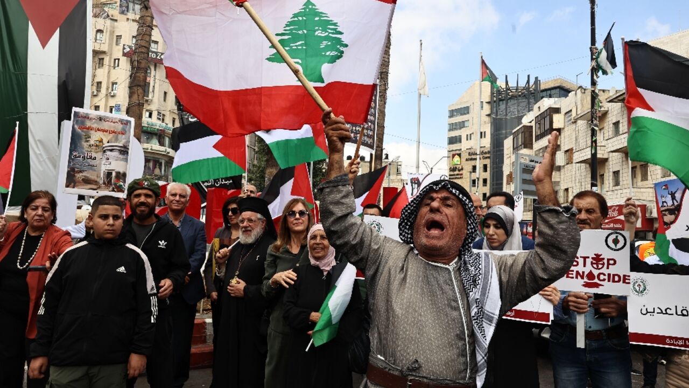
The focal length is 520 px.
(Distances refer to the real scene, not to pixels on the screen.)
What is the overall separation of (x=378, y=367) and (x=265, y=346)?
9.13 ft

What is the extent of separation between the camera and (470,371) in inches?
88.5

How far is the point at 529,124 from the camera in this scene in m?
50.3

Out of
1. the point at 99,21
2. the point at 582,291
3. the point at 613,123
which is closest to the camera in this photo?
the point at 582,291

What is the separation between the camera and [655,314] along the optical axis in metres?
3.50

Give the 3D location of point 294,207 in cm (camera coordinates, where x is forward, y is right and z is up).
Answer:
(478, -46, -13)

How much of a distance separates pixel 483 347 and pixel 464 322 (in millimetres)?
131

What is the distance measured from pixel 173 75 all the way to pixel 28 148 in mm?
1855

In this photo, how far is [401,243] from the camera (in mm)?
2549

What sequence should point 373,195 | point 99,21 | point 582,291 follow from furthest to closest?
point 99,21 > point 373,195 > point 582,291

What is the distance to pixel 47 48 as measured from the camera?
16.7 ft

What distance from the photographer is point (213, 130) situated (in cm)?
437

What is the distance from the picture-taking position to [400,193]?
28.8 feet

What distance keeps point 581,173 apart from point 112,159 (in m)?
37.7

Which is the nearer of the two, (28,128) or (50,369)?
(50,369)

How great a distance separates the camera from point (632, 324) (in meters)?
3.48

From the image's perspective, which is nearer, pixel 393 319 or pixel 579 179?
pixel 393 319

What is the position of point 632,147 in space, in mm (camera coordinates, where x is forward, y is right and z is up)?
(4738, 2631, 420)

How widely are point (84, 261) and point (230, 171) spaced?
355 cm

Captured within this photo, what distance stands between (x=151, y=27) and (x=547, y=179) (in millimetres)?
9359

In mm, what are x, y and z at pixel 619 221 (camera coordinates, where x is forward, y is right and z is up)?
(10023, 5307, -535)

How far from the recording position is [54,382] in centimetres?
346

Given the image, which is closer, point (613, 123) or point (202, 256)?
point (202, 256)
